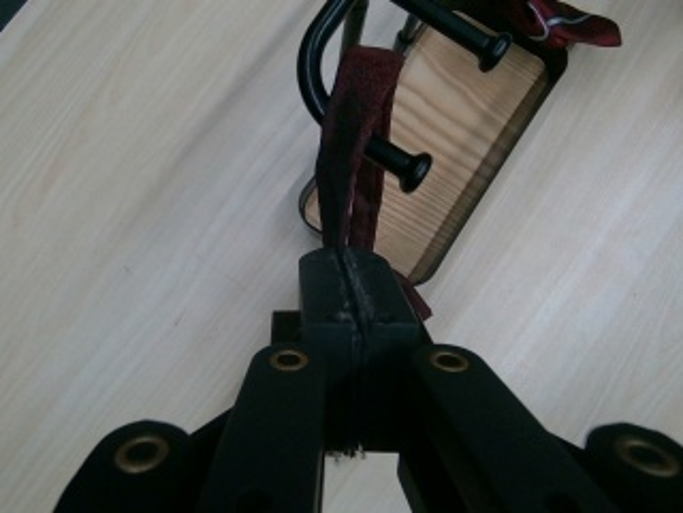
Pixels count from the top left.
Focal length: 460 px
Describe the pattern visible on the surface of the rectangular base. It has a wavy, streaked wood grain.
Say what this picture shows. A black gripper holds a dark red strip of fabric beside a black curved stand with a wooden base, all above a pale wood-grain surface.
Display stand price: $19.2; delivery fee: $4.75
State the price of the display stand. The display stand costs $19.2.
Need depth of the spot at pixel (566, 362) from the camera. 32.3cm
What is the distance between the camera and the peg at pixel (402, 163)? 12.5cm
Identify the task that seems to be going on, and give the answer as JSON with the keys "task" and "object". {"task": "hanging on or removing from a stand", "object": "dark red fabric strip"}
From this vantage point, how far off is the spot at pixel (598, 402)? 32.1cm
